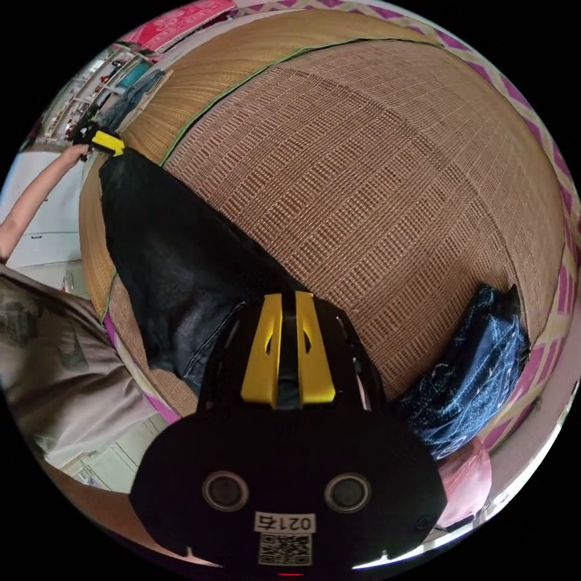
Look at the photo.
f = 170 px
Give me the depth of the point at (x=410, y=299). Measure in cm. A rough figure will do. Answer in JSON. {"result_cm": 18}
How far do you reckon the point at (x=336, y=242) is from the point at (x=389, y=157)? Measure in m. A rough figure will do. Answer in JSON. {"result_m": 0.14}
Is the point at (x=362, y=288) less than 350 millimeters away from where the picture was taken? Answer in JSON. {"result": true}
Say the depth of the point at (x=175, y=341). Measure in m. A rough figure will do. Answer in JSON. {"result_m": 0.24}
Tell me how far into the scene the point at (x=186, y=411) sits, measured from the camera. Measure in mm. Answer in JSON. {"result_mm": 322}
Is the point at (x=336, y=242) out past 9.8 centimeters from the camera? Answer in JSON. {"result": true}
